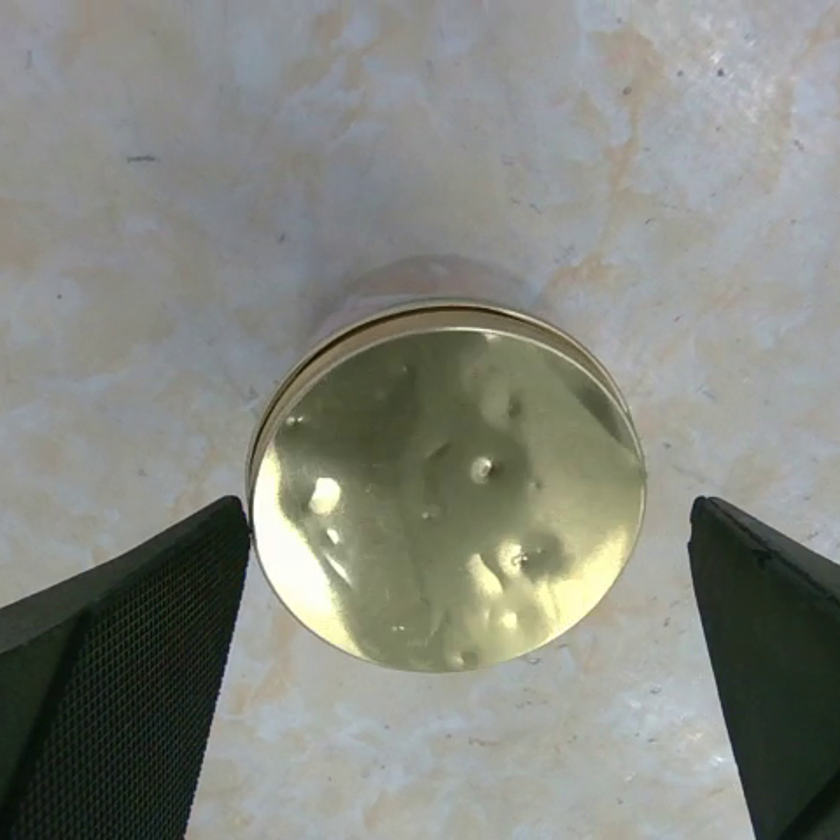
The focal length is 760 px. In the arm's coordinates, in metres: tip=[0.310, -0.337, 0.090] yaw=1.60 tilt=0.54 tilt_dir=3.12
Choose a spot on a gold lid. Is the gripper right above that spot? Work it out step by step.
Gold lid: at (443, 476)
Spot straight below the gripper: (468, 506)
Gap right in the image ≈ -0.005 m
Gap up in the image ≈ 0.006 m
Image right, in the arm's axes = (cos(yaw), sin(yaw)) = (cos(1.60), sin(1.60)) = (-0.029, 1.000)
Image up, in the arm's axes = (-sin(yaw), cos(yaw)) = (-1.000, -0.029)
Move = gap right × image right + gap up × image up = -0.005 × (-0.029, 1.000) + 0.006 × (-1.000, -0.029) = (-0.006, -0.005) m
New position = tip + move = (0.310, -0.337) + (-0.006, -0.005) = (0.304, -0.342) m
Length of the move = √((-0.006)² + (-0.005)²) = 0.008 m
Lined up (within 0.02 m)? 0.008 < 0.02, so yes
